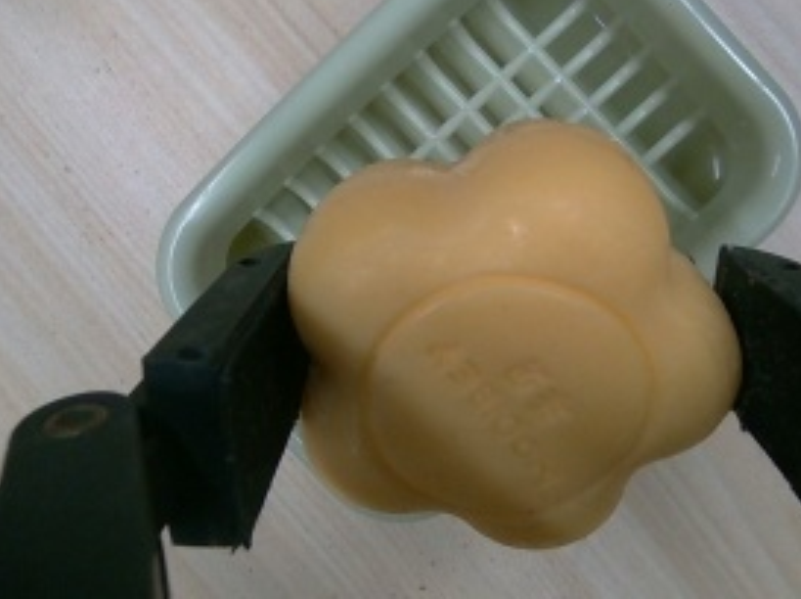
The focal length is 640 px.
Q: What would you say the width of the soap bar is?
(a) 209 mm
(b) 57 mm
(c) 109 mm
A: b
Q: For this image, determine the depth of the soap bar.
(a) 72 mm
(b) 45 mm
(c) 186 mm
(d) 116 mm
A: a
